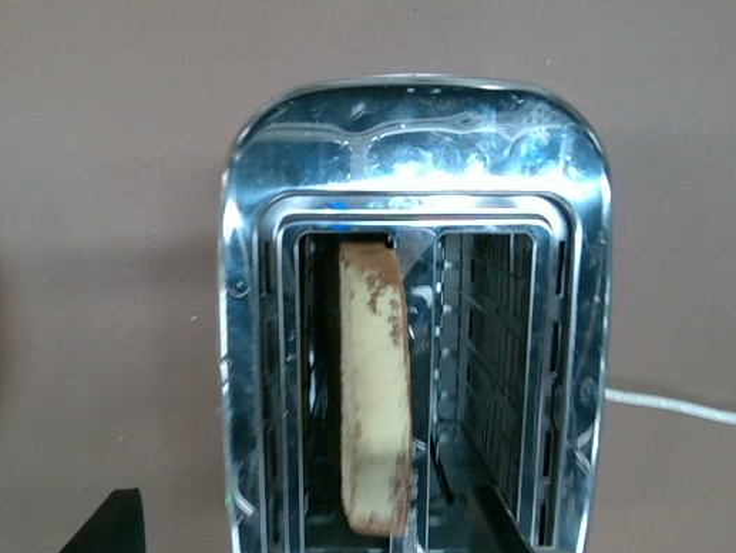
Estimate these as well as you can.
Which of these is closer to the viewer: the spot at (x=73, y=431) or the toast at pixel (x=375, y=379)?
The toast at pixel (x=375, y=379) is nearer the lens.
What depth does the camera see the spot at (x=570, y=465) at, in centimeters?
Approximately 22.3 centimeters.
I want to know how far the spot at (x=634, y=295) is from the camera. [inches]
The depth is 15.5 inches.
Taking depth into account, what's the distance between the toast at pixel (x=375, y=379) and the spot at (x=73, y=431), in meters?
roughly 0.326 meters
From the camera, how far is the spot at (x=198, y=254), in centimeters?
About 38.3 centimeters.
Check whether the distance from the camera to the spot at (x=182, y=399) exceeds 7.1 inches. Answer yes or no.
Yes
